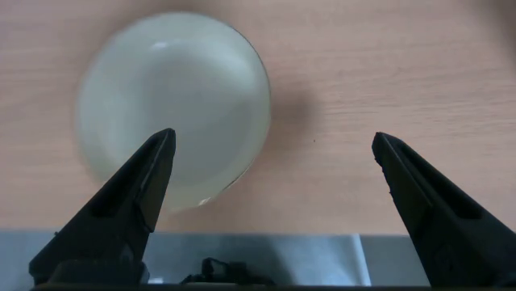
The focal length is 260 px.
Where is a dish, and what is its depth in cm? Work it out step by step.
Position in the image: (173, 109)
Opposite edges: (87, 71), (262, 144)
Size in pixels = √((262 − 87)² + (144 − 71)²) = 190 px
Real size ≈ 15.2 cm
Depth = focal length × real size ÷ size in pixels = 260 × 15.2 ÷ 190 = 20.8 cm
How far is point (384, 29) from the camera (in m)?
0.203
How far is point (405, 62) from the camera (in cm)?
19.7
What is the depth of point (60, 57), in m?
0.222
